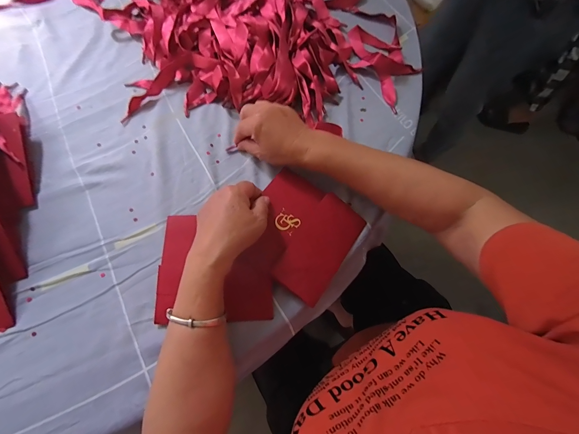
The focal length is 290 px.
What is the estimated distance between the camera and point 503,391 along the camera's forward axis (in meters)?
0.209

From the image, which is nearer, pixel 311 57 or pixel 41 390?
pixel 41 390

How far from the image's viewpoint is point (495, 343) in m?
0.235

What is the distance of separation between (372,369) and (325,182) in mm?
236

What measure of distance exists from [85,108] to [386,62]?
51.2 cm

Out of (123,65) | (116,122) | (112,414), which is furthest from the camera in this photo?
(123,65)

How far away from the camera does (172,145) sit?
44.7 centimetres

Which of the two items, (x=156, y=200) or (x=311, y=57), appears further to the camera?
(x=311, y=57)

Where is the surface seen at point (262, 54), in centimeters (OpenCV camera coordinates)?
(-4.3, -25.8, 46.1)

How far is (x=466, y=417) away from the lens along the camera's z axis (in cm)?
21.6

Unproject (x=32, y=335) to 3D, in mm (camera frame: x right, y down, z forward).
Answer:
(-302, 140, 342)

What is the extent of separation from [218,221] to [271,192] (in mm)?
108

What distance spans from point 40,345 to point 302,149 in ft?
1.274

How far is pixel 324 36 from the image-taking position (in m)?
0.508

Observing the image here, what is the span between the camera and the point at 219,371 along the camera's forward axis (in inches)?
11.39

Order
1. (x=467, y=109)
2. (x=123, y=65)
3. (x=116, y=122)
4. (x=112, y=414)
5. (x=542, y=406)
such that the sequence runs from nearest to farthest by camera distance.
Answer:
1. (x=542, y=406)
2. (x=112, y=414)
3. (x=116, y=122)
4. (x=123, y=65)
5. (x=467, y=109)

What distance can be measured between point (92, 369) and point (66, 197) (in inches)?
9.40

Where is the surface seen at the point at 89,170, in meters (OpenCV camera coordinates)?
(-0.298, -0.070, 0.432)

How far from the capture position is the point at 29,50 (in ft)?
1.768

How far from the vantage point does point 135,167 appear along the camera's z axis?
1.422 feet

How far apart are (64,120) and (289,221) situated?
405 millimetres

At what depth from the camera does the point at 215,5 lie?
0.509 m

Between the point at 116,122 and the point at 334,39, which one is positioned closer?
the point at 116,122
